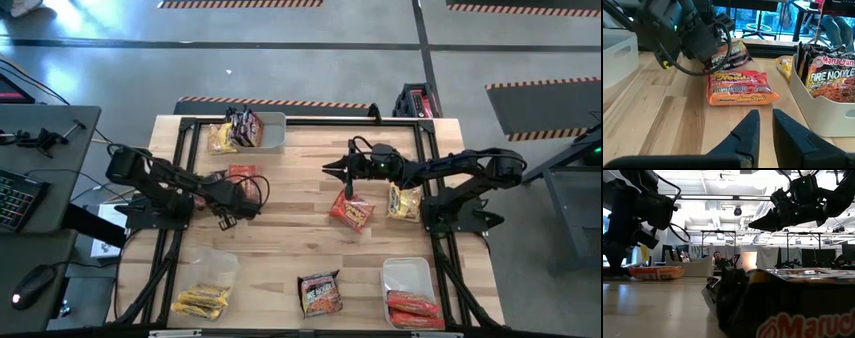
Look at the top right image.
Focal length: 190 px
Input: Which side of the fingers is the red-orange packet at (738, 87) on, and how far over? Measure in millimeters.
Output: left by 34 mm
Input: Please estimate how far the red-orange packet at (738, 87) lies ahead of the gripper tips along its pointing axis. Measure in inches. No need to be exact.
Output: 10 in
